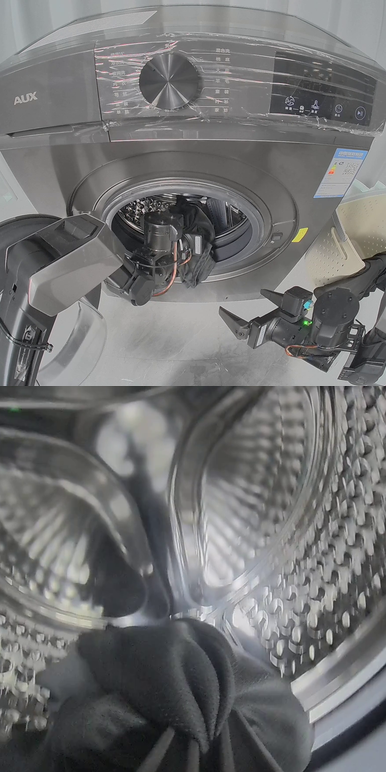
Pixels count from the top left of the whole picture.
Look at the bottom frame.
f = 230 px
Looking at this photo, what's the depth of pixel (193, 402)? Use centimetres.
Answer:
19.5
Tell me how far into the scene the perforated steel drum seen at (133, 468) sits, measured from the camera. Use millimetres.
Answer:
217
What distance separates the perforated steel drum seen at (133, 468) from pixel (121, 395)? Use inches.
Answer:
2.9
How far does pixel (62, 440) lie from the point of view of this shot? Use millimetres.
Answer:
186
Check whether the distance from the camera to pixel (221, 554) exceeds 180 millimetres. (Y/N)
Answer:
Y
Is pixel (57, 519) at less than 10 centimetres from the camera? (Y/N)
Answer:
N
